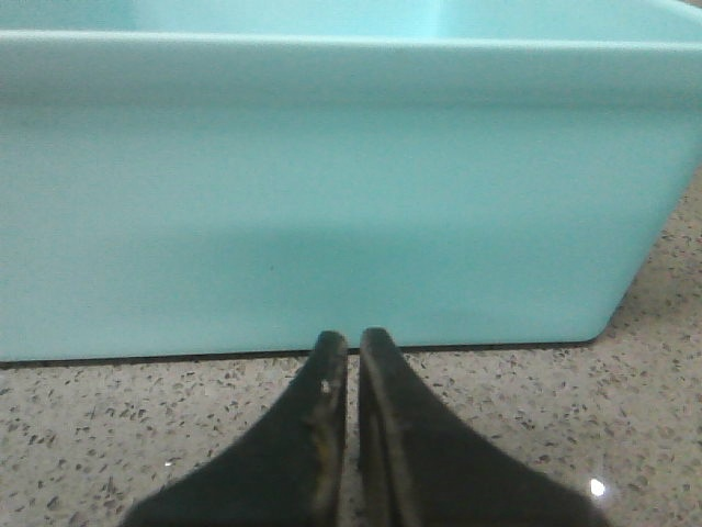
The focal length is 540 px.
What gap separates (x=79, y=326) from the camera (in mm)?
160

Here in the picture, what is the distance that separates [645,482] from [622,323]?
0.213 ft

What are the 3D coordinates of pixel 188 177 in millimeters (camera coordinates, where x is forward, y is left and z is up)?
(131, 39, 15)

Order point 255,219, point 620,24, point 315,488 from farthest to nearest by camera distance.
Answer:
point 620,24
point 255,219
point 315,488

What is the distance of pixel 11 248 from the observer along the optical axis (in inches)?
5.53

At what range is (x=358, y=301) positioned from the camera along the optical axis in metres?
0.162

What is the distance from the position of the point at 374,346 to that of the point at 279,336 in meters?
0.073

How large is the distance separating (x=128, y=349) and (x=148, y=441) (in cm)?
3.0

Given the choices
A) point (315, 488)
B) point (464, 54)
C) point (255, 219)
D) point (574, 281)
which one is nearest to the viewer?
point (315, 488)

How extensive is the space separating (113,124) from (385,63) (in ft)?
0.202

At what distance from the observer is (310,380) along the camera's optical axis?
88 millimetres

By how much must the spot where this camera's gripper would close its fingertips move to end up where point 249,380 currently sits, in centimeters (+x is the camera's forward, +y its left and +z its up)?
(5.5, 3.2, -1.1)

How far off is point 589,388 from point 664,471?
0.100 ft

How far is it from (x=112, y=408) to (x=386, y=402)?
11.4 cm

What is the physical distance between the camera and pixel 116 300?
15.4cm

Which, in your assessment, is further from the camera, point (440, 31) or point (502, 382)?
point (440, 31)

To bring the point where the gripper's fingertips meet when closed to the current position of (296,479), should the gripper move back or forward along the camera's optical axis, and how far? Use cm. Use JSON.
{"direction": "back", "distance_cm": 5.7}

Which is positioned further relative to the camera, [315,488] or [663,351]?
[663,351]

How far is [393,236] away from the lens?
0.147 m

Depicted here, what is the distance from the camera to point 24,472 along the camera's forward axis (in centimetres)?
14.5

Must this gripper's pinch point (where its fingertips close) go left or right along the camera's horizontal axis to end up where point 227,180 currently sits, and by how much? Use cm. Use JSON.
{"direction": "left", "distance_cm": 3.0}

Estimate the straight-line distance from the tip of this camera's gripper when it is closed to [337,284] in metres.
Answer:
0.046

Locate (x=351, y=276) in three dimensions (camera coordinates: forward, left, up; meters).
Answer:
(0.155, 0.000, -0.010)

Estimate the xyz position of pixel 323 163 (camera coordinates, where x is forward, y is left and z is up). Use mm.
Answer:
(131, 7, 19)

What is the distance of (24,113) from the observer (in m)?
0.118

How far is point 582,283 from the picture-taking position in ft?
0.541

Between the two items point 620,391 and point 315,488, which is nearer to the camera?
point 315,488
